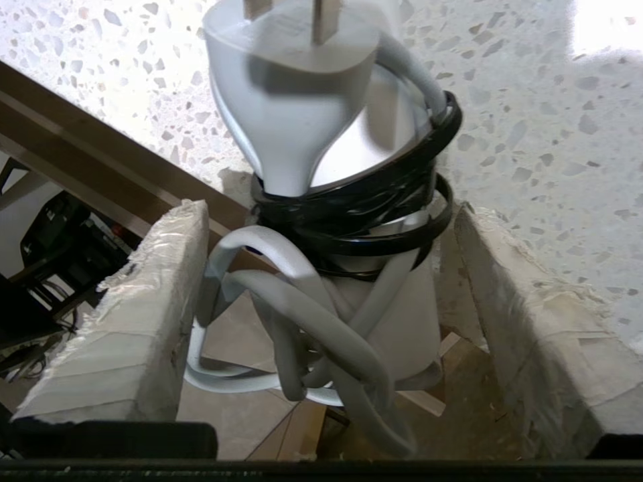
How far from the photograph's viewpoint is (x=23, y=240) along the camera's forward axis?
88.9 cm

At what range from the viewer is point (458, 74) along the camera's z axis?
123 mm

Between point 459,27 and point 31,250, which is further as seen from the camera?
point 31,250

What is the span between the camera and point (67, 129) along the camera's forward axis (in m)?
0.726

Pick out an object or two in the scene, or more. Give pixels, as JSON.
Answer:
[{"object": "handle", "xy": [404, 308]}]

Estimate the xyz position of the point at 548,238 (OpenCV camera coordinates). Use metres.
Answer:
(0.069, -0.001, 0.135)

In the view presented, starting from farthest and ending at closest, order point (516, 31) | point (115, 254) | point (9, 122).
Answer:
1. point (115, 254)
2. point (9, 122)
3. point (516, 31)

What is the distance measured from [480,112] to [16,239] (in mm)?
1036

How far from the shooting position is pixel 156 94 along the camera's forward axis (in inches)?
5.54

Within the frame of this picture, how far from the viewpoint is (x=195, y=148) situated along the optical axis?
0.145m

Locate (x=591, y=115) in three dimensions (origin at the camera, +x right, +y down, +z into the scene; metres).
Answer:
(0.073, -0.034, 0.120)

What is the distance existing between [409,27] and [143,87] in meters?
0.087

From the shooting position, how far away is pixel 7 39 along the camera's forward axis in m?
0.145

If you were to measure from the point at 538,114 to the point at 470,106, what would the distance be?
1.8 centimetres

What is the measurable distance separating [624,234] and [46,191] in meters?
0.979

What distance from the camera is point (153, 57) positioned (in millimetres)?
136

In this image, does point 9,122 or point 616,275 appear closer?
point 616,275

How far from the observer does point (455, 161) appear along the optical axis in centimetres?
13.3
